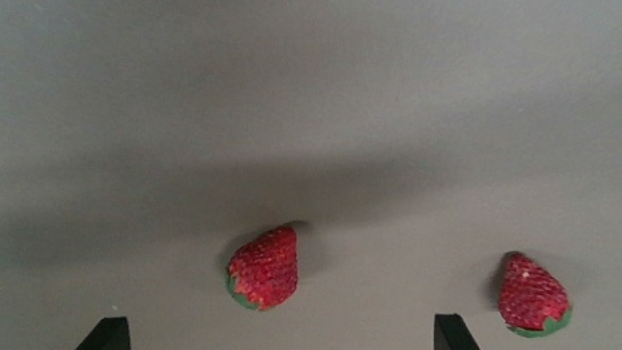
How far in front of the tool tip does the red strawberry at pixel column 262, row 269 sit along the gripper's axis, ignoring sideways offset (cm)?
It's 5.9 centimetres.

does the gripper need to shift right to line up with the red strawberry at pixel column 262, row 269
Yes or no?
No

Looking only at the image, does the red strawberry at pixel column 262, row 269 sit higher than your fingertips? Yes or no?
Yes.

